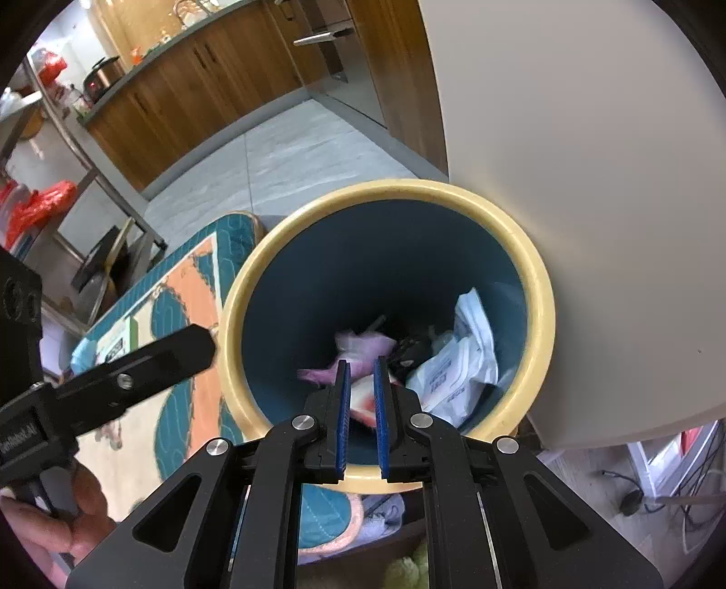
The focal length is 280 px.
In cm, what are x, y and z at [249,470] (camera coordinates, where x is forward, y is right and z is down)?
(6.3, -3.2, 4.8)

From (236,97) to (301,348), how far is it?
156.3cm

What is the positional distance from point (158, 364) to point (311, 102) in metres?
1.66

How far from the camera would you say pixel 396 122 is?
53.7 cm

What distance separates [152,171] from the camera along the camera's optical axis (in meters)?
1.20

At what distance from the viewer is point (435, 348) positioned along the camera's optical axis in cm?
36.2

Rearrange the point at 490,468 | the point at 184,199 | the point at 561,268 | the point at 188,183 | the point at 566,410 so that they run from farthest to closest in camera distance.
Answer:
the point at 188,183 > the point at 184,199 > the point at 566,410 > the point at 561,268 > the point at 490,468

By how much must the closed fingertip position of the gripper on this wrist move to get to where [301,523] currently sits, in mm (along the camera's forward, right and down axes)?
(26, -47, 131)

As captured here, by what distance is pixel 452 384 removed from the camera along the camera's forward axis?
0.849 feet

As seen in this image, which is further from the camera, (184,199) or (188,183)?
(188,183)

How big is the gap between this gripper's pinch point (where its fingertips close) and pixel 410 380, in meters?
0.25

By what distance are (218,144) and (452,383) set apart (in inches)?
67.33

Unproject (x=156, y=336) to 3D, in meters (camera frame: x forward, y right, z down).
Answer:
(0.293, -0.275, 0.049)

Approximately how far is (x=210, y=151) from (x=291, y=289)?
61.74 inches

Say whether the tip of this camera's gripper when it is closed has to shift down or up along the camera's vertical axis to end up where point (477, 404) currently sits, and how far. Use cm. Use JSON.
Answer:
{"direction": "down", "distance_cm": 5.4}

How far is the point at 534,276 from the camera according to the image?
164 mm

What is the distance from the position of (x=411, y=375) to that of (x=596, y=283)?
0.27 m

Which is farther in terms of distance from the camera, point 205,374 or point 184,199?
point 184,199

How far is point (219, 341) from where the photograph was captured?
0.21 m

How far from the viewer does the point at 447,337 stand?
35.9 cm

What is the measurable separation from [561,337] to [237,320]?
0.28 m

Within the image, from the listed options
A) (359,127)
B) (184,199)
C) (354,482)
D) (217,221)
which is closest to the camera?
(354,482)

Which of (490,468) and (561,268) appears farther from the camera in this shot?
(561,268)

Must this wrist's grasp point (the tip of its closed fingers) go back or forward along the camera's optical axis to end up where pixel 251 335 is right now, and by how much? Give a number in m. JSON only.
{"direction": "forward", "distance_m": 0.103}

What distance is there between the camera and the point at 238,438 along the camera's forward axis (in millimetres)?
189

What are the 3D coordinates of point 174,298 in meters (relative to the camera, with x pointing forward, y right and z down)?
(0.314, -0.254, -0.002)

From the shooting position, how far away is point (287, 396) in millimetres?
242
